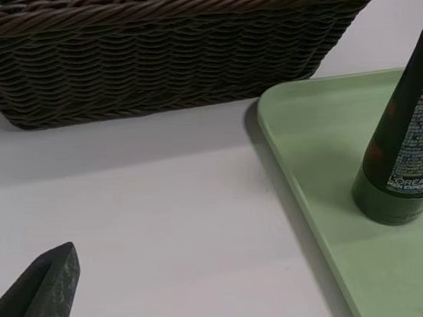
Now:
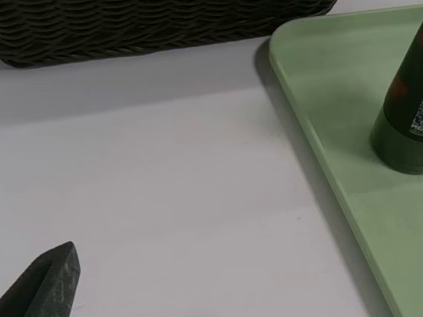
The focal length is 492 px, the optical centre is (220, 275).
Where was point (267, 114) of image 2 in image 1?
[256, 170]
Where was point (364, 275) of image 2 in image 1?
out of view
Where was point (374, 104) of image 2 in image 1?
[354, 161]
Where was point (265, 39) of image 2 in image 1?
[254, 101]
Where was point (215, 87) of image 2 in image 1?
[208, 146]
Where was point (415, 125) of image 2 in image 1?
[390, 182]
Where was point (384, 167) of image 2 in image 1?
[365, 219]
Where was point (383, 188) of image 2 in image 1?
[365, 239]
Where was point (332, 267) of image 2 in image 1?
[318, 314]
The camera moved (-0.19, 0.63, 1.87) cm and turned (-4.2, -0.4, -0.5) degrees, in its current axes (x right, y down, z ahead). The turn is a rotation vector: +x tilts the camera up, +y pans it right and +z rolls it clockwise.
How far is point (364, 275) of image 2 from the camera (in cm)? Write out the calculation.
Match in image 1: out of view, so can't triangulate
Estimated depth ≈ 25.3 cm
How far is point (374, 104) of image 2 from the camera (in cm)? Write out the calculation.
Match in image 1: (354, 161)
Lens distortion: small
Without the rotation = (354, 161) rotated by (4.2, 0.4, 0.5) degrees = (362, 123)
Disparity in y = 123 - 104 = 19 px
Pixels from centre = 123 - 275 = -152 px
Depth = (focal length × move down - pixels from centre × move ahead) / disparity = (492 × 0.63 - (-152) × 1.87) / 19 = (309.96 - (-284.24)) / 19 = 594.2 / 19 = 31.3 cm
